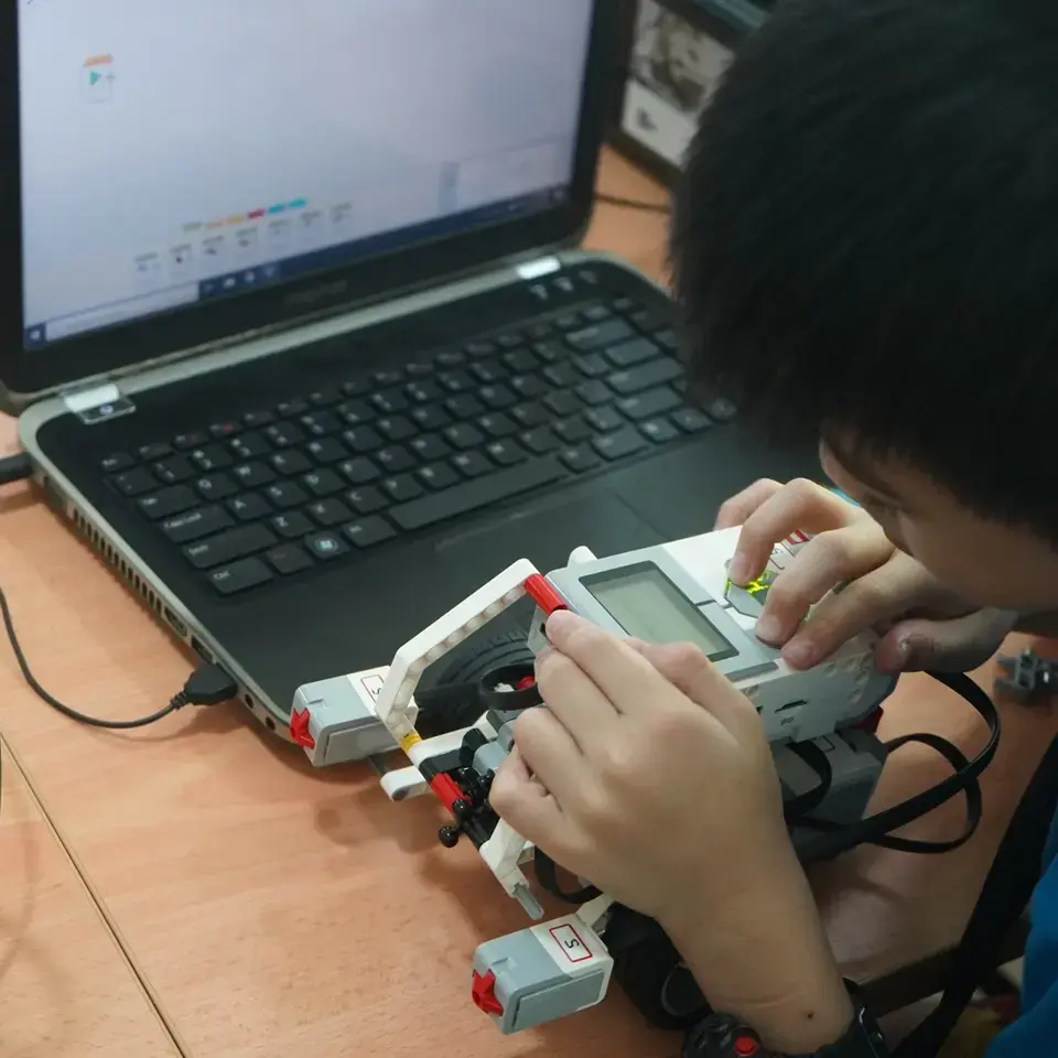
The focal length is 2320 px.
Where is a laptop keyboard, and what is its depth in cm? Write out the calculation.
Position in the image: (414, 443)
Edges: (150, 518), (679, 368)
Span in the image = √((679 − 150)² + (518 − 368)²) = 550 px
Real span ≈ 25.5 cm
Depth = focal length × real span / span in the image = 2320 × 25.5 / 550 = 107.6 cm
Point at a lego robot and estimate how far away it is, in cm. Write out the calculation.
Position in the image: (507, 688)
Edges: (317, 763), (873, 661)
Span in the image = √((873 − 317)² + (763 − 661)²) = 565 px
Real span ≈ 22.1 cm
Depth = focal length × real span / span in the image = 2320 × 22.1 / 565 = 90.7 cm
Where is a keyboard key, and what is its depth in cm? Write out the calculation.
Position in the image: (475, 495)
Edges: (393, 519), (559, 466)
Span in the image = √((559 − 393)² + (519 − 466)²) = 174 px
Real span ≈ 7.9 cm
Depth = focal length × real span / span in the image = 2320 × 7.9 / 174 = 105.3 cm
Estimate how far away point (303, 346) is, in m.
1.128
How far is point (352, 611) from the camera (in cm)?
99.0
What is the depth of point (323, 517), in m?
1.025
